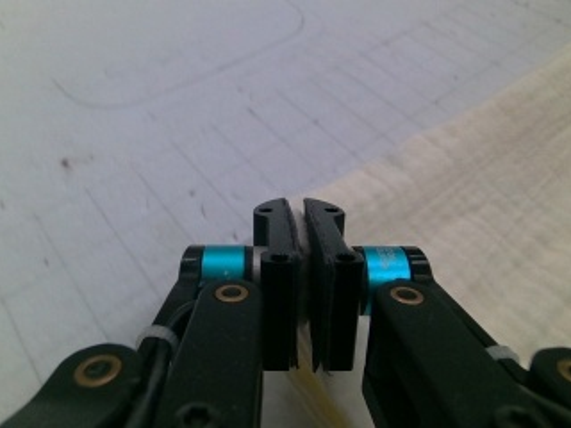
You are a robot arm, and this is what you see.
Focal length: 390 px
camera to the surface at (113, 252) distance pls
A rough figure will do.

approximately 0.13 m

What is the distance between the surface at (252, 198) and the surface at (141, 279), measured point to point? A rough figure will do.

approximately 0.05 m

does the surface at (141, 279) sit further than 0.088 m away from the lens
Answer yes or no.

yes

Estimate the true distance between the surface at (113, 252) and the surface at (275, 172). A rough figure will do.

approximately 0.07 m

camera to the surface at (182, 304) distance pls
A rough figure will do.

approximately 0.07 m

